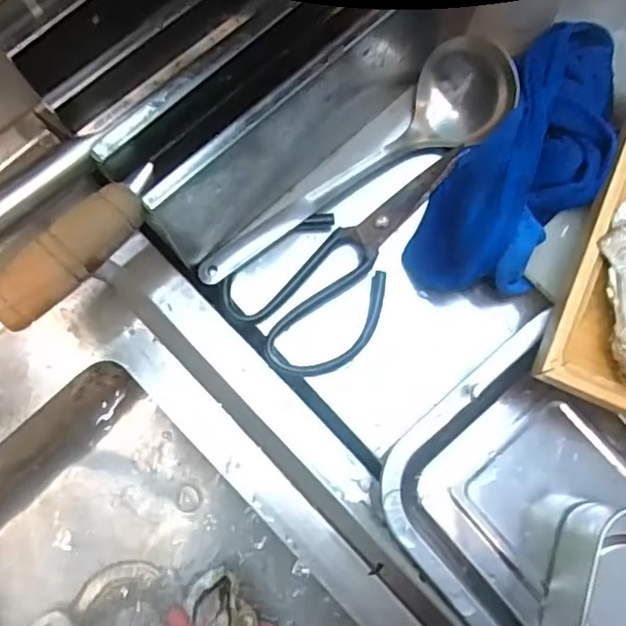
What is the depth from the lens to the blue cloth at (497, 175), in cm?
38.8
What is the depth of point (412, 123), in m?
0.366
